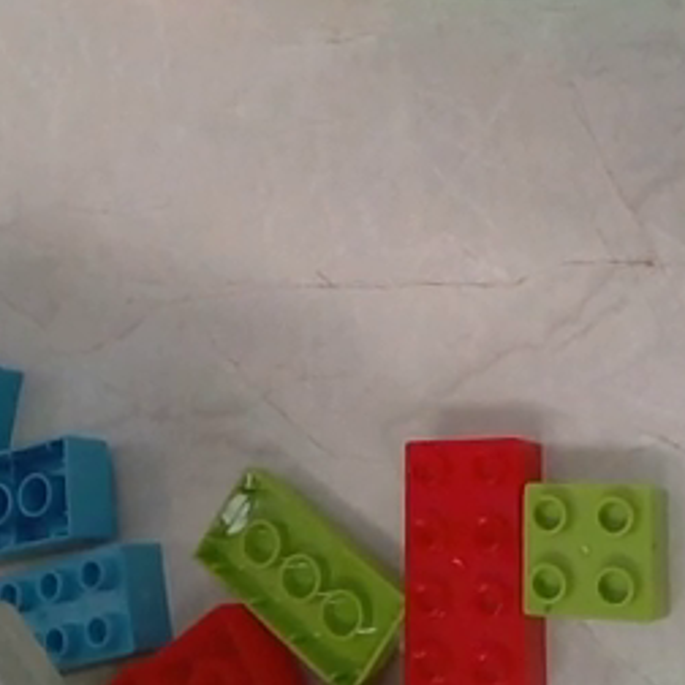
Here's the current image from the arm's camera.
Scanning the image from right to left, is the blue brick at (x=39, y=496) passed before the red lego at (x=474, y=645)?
No
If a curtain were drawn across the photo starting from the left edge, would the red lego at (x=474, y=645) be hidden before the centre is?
No
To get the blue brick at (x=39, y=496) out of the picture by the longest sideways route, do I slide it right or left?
Right
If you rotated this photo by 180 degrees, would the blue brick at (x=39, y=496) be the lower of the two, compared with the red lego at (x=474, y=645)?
Yes
